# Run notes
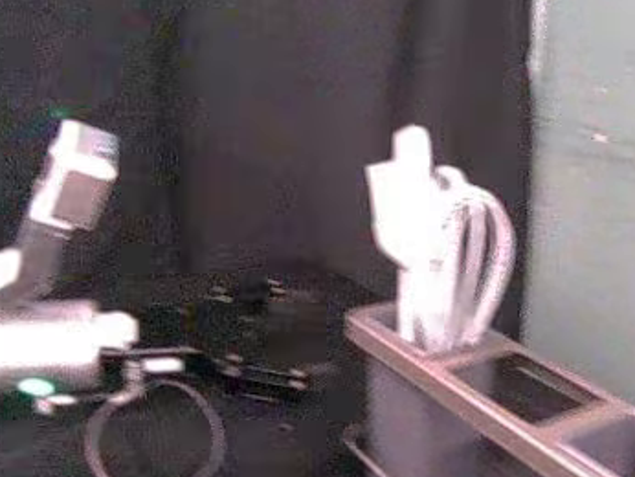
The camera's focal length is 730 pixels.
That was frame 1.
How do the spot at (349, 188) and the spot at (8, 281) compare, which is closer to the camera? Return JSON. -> {"answer": "spot at (8, 281)"}
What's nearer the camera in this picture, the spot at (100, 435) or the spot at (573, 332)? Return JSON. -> {"answer": "spot at (100, 435)"}
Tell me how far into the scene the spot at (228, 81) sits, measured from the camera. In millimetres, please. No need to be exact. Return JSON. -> {"answer_mm": 892}
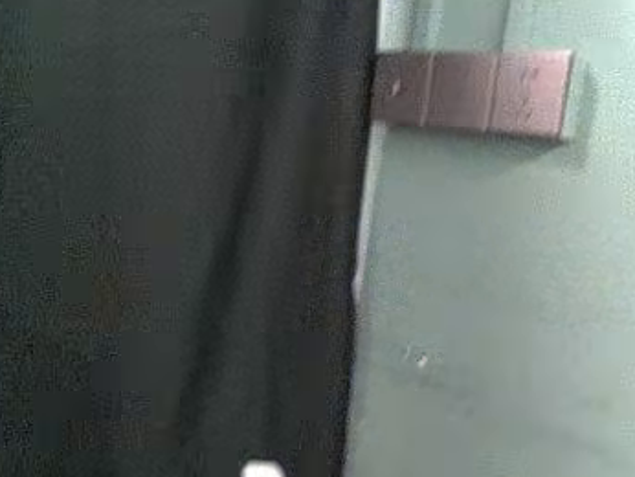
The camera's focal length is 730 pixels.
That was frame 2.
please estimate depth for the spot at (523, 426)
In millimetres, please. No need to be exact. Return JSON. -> {"answer_mm": 810}
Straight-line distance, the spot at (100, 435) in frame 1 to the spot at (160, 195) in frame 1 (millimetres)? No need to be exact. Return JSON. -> {"answer_mm": 373}
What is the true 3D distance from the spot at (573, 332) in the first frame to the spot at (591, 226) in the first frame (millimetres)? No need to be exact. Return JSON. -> {"answer_mm": 159}
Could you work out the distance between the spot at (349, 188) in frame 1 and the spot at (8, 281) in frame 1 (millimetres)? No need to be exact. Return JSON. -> {"answer_mm": 602}
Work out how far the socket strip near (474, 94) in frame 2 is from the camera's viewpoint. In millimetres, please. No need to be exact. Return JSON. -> {"answer_mm": 821}
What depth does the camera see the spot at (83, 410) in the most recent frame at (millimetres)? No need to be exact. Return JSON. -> {"answer_mm": 845}
